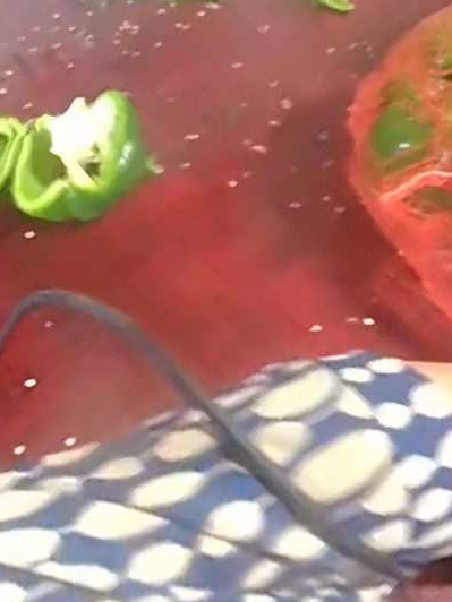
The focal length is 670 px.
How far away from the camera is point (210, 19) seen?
1.984 feet

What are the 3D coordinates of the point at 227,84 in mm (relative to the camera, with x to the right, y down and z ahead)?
(1, -186, 548)

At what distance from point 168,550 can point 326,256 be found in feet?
1.03

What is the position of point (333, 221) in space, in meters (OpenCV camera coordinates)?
(0.075, -0.058, 0.465)

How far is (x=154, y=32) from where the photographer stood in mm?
588

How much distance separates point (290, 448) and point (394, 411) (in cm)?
3.7

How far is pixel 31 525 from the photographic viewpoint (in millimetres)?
149

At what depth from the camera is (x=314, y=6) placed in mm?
611

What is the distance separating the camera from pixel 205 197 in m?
0.47

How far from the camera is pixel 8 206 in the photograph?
1.518 ft

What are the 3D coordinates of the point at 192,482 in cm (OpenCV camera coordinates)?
(-0.8, 4.2, 16.8)

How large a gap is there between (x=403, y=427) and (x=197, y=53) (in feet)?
1.52

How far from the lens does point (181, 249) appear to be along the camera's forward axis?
453mm

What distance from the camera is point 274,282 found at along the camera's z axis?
44.3 cm

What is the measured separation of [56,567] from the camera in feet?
0.47

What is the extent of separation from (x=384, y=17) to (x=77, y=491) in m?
0.58

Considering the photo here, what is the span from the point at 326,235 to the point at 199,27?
10.68 inches
